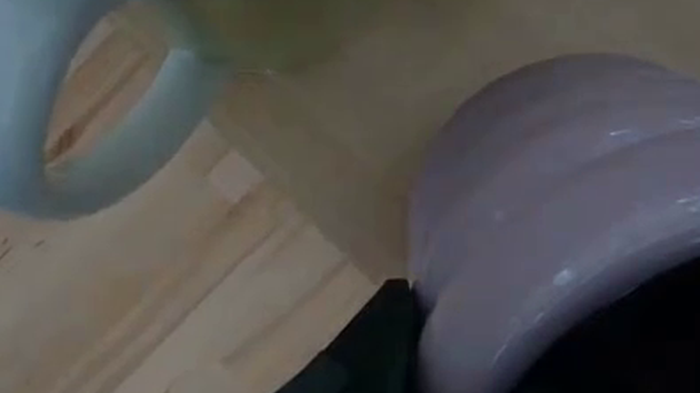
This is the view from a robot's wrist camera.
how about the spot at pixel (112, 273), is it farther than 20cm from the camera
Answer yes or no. Yes.
